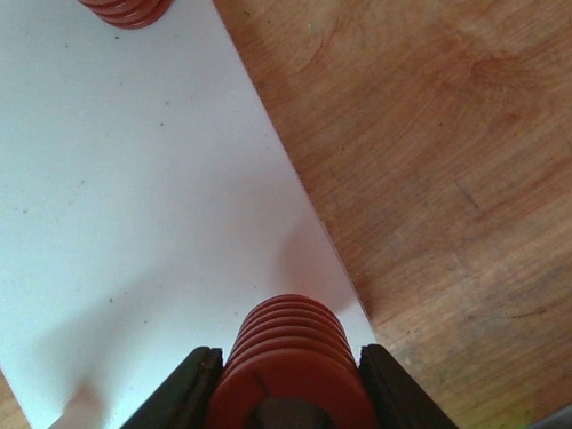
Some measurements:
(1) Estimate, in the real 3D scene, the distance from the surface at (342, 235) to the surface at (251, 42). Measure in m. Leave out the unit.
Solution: 0.073
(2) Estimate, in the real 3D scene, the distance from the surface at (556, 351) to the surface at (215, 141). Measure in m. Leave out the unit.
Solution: 0.138
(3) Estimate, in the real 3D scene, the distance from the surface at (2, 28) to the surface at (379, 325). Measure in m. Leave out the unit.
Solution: 0.160
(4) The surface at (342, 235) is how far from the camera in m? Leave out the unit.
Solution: 0.155
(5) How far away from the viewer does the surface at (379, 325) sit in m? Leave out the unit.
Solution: 0.157
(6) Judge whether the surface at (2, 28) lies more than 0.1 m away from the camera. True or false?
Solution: True.
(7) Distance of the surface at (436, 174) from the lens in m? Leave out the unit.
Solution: 0.153
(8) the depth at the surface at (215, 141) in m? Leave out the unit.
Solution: 0.141
